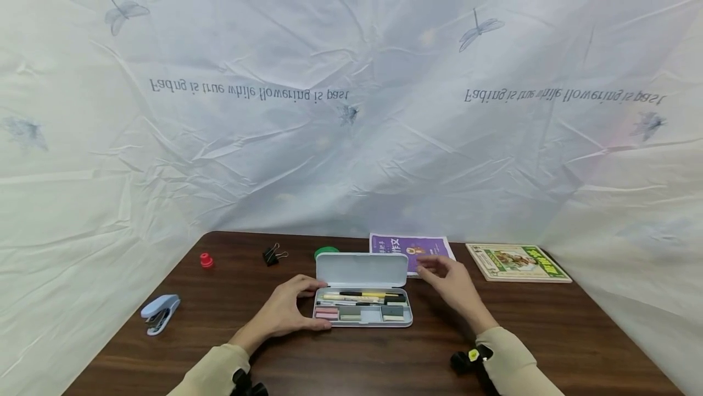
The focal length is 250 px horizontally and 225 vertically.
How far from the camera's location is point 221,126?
54.1 cm

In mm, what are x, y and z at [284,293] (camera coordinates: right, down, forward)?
(-131, 213, 501)

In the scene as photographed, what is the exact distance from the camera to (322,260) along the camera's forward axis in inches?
22.09

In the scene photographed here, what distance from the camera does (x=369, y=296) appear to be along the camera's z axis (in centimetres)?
56.0

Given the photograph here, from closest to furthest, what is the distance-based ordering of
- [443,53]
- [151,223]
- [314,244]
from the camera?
[443,53], [151,223], [314,244]

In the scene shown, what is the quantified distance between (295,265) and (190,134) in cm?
41.8

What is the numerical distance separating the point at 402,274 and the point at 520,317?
0.272 m

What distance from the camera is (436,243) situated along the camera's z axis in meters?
0.720

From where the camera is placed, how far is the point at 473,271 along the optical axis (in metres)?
0.643

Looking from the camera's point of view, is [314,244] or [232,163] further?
[314,244]

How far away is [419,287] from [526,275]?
0.915 feet

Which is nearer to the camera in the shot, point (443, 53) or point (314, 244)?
point (443, 53)

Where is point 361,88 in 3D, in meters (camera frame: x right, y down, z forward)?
(0.023, -0.236, 0.505)

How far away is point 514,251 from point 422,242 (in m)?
0.256

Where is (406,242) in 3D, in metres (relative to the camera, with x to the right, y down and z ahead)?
(0.158, 0.147, 0.723)

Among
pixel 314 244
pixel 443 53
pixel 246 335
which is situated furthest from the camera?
pixel 314 244

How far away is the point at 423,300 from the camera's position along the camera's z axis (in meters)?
0.565

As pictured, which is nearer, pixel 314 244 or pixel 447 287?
pixel 447 287

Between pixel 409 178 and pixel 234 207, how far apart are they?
0.468 meters

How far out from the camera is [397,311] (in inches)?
20.48

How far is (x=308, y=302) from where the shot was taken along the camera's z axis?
0.546 meters

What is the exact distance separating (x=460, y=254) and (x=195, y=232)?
74.0 cm

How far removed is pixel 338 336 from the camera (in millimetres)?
482
